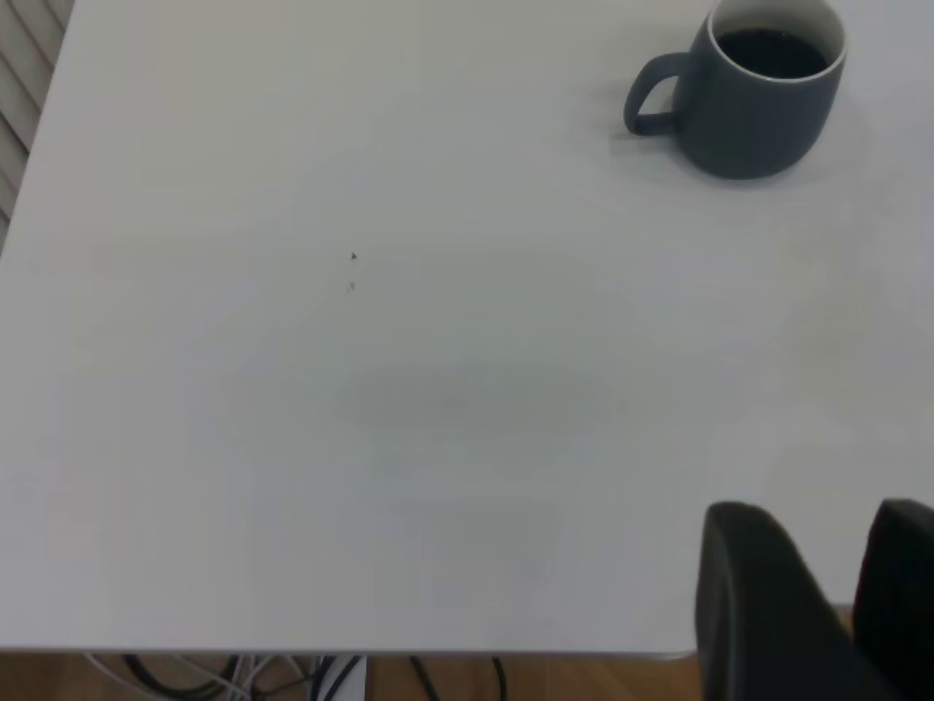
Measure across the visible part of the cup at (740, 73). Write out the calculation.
Physical size ≈ 9.0 cm
Edge pixels: (690, 48), (826, 116)
Size in the image = √((826 - 690)² + (116 - 48)²) = 152 px
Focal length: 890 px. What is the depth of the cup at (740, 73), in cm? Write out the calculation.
Depth = focal length × physical size / size in the image = 890 × 9.0 / 152 = 52.7 cm
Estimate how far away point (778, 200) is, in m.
0.57
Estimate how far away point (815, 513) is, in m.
0.48
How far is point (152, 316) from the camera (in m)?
0.54
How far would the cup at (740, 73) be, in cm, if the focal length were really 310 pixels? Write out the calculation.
Depth = focal length × physical size / size in the image = 310 × 9.0 / 152 = 18.4 cm
